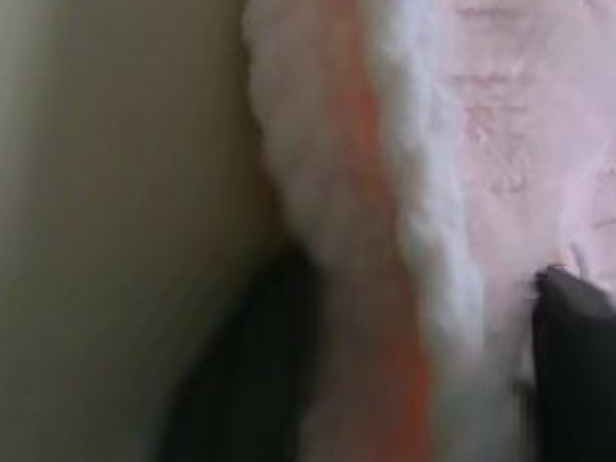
how far between pixel (192, 37) and pixel (320, 285)
Measure in centimeters.
Answer:
Approx. 4.1 centimeters.
What's the z-distance of pixel (192, 37) from the camera? Measure in centimeters.
Answer:
Approx. 11.8 centimeters.
In this photo, does pixel (51, 291) lie less than 5 centimeters from the point the shot was taken from? (yes/no)
Answer:
No.
